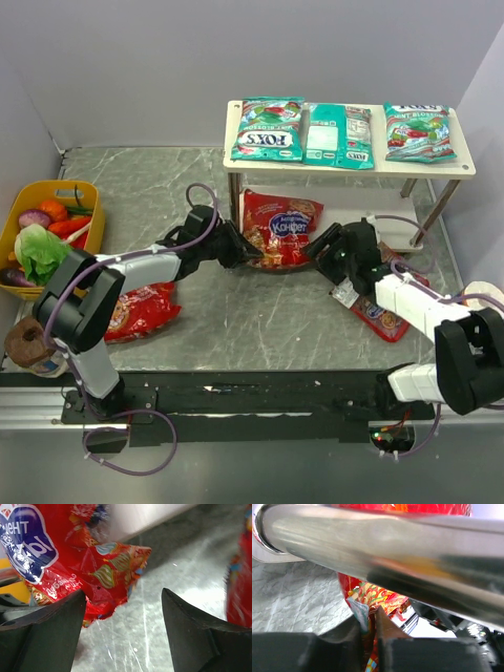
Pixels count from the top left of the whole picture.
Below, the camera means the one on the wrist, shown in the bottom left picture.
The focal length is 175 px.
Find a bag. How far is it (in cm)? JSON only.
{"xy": [60, 532], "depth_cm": 13.6}
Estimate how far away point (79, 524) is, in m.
0.14
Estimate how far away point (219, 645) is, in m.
0.05
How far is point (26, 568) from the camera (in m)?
0.15
